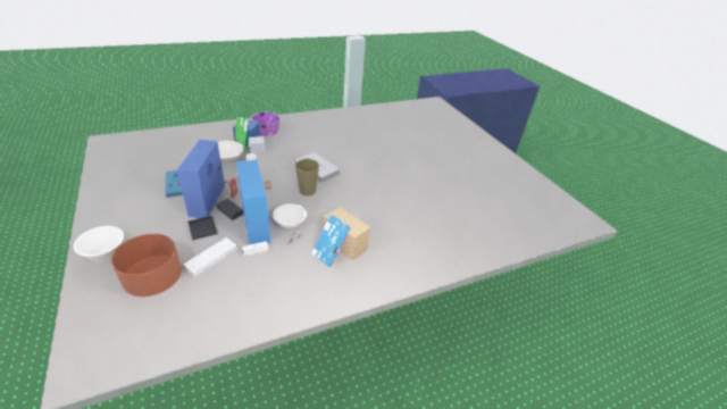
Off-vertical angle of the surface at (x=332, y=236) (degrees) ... 34
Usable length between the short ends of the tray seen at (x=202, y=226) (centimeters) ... 7.1
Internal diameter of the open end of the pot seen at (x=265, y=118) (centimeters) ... 10.3
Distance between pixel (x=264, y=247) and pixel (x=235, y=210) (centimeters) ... 17.5
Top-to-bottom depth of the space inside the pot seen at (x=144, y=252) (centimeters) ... 7.5
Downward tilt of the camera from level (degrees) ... 38
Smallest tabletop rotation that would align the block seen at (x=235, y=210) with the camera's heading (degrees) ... 53
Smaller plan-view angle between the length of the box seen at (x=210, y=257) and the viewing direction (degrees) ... 33
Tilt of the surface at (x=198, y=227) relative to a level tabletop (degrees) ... 1
